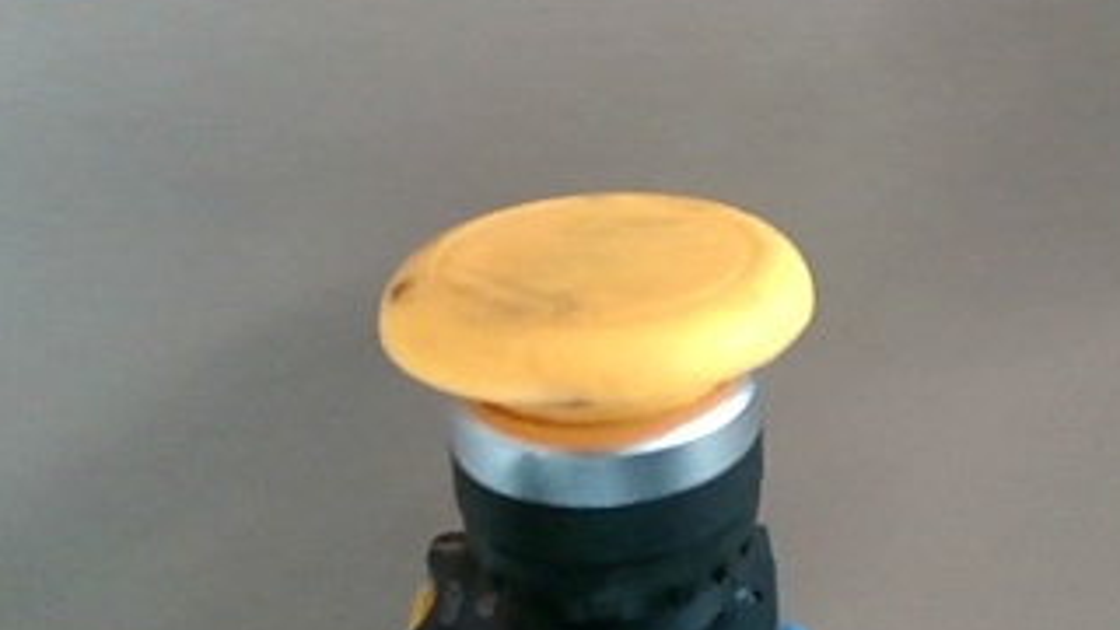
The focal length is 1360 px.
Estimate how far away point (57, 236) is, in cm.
23.7
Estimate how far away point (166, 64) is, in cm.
23.0
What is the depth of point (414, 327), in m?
0.12
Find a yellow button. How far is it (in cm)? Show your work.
Location: (589, 313)
Opposite edges: (383, 311), (810, 311)
Span in the image = 810 - 383 = 427 px
True span: about 3.9 cm
Distance = focal length * true span / span in the image = 1360 * 3.9 / 427 = 12.4 cm
